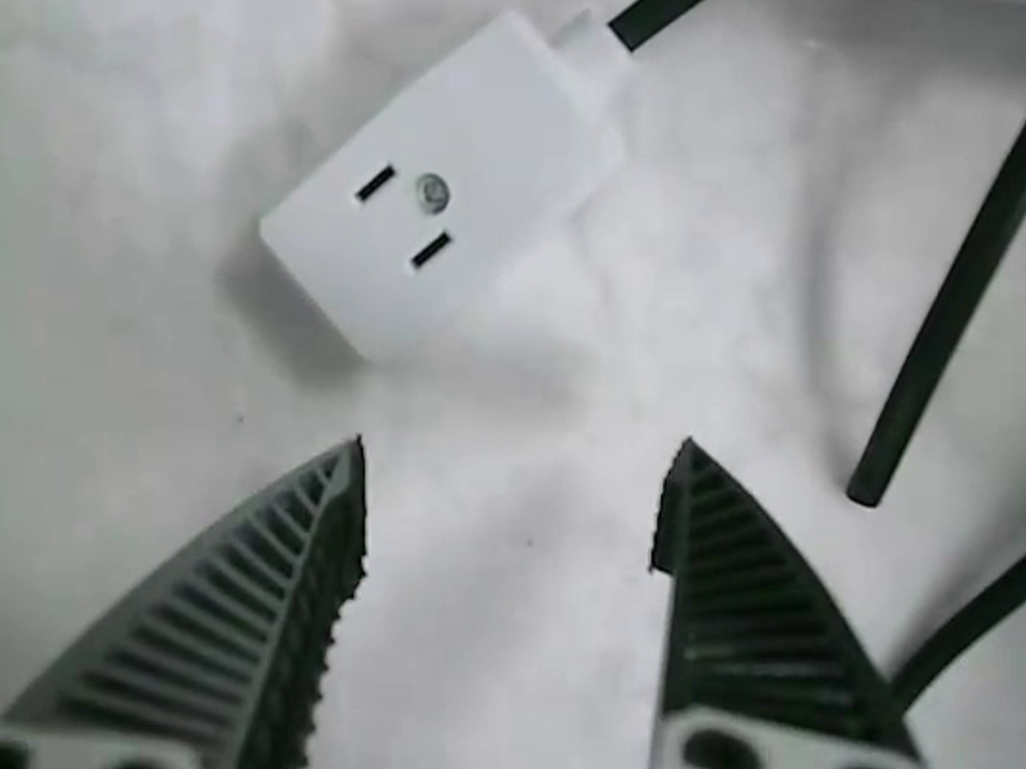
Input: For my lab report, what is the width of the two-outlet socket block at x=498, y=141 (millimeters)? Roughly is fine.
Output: 24
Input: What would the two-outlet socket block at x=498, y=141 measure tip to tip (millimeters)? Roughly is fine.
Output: 49
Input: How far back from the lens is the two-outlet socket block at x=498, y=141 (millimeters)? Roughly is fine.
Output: 105
